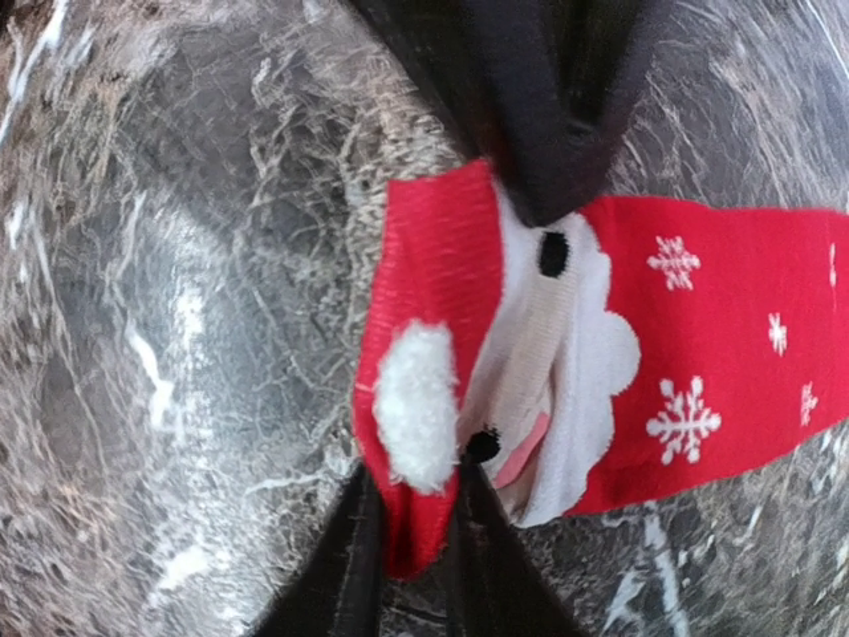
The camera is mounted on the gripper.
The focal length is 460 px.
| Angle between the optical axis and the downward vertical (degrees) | 9° |
